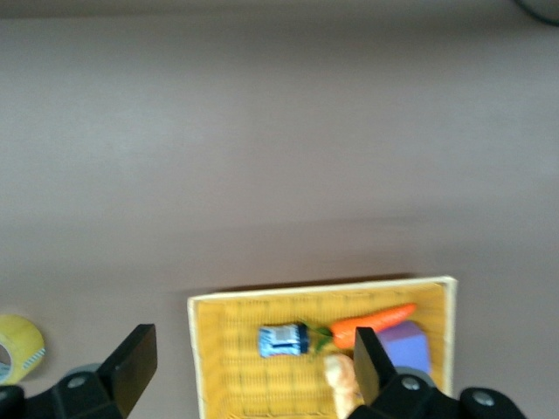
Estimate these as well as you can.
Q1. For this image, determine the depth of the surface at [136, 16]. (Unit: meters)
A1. 0.496

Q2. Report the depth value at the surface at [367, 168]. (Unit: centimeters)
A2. 52.5

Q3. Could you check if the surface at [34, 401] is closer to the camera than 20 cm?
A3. Yep

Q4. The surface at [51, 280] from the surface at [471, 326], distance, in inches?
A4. 27.6

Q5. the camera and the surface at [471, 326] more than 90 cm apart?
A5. Nope

